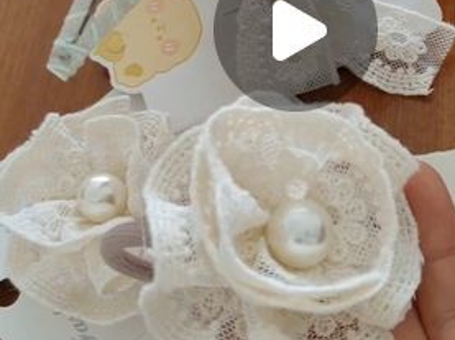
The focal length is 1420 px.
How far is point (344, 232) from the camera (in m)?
0.37
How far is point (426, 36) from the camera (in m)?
0.44
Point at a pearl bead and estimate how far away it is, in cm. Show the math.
Position in the image: (299, 234)
Edges: (296, 268), (301, 201)
Size in pixels = √((301 - 296)² + (268 - 201)²) = 67 px
Real size ≈ 1.7 cm
Distance from the camera = focal length · real size / size in pixels = 1420 · 1.7 / 67 = 36.0 cm
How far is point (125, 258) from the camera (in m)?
0.39
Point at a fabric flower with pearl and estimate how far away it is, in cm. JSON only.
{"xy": [278, 243], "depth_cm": 36.6}
